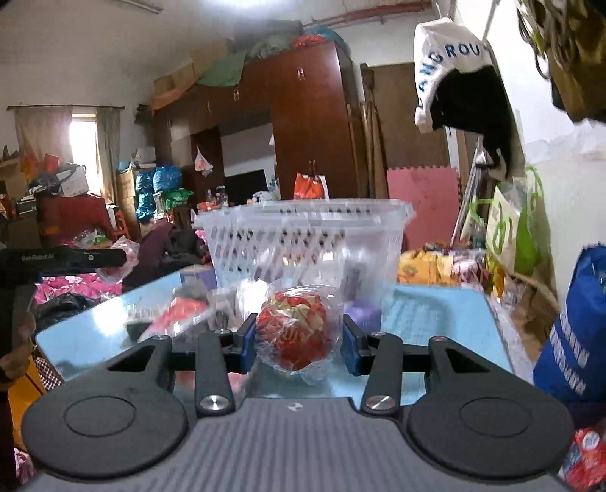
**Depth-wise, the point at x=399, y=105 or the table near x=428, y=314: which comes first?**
The table near x=428, y=314.

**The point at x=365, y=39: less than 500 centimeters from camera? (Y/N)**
Y.

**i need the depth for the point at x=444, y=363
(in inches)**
2.8 inches.

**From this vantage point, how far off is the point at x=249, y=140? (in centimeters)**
323.6 centimeters.

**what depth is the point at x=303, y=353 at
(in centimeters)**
11.6 centimeters.

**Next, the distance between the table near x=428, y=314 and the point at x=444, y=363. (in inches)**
10.6 inches.

